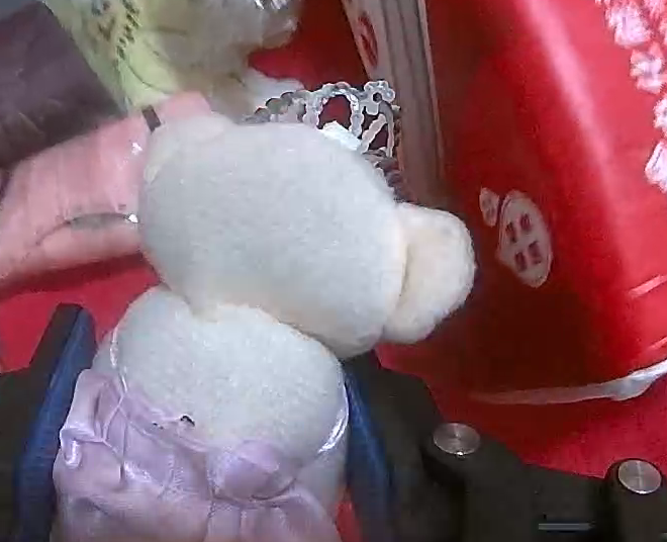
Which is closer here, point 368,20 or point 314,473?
point 314,473

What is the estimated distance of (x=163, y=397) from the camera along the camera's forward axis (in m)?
0.087

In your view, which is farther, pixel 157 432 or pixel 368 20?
pixel 368 20

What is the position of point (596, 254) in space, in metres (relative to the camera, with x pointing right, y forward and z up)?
(0.041, 0.092, 0.001)

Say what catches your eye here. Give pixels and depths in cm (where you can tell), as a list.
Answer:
- carton (578, 33): 9.5 cm
- cream plush bear (273, 277): 9.1 cm
- small silver tiara (340, 113)

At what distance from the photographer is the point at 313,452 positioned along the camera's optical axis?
0.091 metres

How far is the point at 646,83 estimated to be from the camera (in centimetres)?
9.4

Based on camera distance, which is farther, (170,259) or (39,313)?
(39,313)

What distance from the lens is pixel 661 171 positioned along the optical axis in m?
0.091

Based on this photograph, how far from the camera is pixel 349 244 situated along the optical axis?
90mm

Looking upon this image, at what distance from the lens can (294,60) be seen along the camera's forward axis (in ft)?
0.609

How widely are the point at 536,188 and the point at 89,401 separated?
0.079 meters

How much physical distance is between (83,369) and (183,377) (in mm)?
21

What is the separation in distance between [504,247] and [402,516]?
0.184 ft

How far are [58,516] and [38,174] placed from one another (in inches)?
4.81

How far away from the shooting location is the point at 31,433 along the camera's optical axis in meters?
0.079

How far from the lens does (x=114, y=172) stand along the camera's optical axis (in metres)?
0.170

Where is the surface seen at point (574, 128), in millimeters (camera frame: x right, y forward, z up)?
(40, 94, 21)
